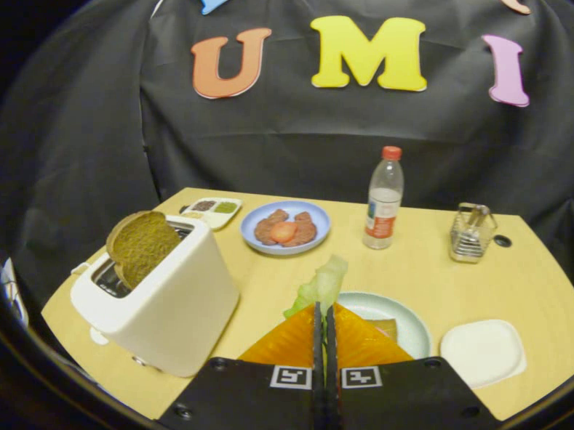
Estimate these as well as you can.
From this vantage point, how far off is the spot at pixel (459, 144)?
[A] 54.5 cm [B] 25.3 cm
[A]
how far away is the small white dish at (212, 209) from the spot at pixel (459, 144)
[A] 76.9 cm [B] 161.9 cm
[A]
How far does the small white dish at (212, 209) lie from the point of view of this shot?
[A] 30.9 cm [B] 62.6 cm
[B]
What's the camera depth reading for the pale round plate at (404, 318)?
[A] 43.6 cm [B] 26.7 cm [C] 71.1 cm
[B]
Can you tell how far the blue plate at (312, 215) is from the camera?
[A] 204.6 cm [B] 56.2 cm [C] 107.2 cm
[B]
